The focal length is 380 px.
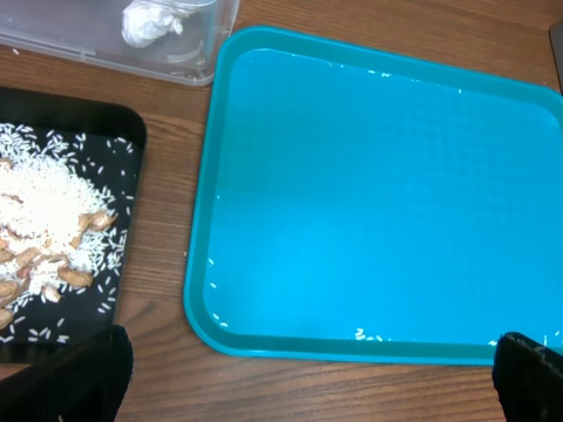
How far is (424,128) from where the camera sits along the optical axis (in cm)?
38.7

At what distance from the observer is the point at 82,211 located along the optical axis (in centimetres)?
30.8

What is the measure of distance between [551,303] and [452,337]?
121 millimetres

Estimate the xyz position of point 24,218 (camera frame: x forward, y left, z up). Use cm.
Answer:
(29.3, 18.7, -0.6)

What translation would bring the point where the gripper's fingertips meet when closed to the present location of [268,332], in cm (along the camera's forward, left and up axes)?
(21.5, 1.8, -6.4)

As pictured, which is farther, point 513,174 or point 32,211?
point 513,174

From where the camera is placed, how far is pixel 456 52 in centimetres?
42.8

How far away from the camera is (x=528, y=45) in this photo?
45.2cm

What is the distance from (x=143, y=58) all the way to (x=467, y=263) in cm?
35.4

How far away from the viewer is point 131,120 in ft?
1.008

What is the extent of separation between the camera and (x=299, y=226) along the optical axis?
0.338 meters

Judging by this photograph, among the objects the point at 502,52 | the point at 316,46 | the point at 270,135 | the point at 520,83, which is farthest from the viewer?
the point at 502,52

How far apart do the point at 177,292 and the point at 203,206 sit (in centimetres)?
7.1

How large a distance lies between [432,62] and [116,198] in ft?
1.116

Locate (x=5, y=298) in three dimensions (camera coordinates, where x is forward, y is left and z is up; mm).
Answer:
(285, 194, -62)

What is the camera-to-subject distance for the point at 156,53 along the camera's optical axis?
352 millimetres

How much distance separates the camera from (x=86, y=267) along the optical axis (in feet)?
0.989

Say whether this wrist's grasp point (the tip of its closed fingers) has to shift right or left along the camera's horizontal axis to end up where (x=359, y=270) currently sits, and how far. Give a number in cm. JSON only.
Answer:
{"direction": "right", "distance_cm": 6.3}

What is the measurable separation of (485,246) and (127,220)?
329mm

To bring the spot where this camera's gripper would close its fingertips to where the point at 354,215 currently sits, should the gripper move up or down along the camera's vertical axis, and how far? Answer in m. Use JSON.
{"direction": "up", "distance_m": 0.030}

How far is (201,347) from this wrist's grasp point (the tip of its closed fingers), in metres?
0.230

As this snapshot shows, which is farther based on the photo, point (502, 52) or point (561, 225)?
point (502, 52)

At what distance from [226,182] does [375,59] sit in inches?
8.06

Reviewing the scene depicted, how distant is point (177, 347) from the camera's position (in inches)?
11.77

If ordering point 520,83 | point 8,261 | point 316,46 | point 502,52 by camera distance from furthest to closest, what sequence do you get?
point 502,52
point 520,83
point 316,46
point 8,261

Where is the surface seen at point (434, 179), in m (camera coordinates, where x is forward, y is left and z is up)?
(0.373, -0.155, 0.031)

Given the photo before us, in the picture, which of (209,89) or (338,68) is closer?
(209,89)
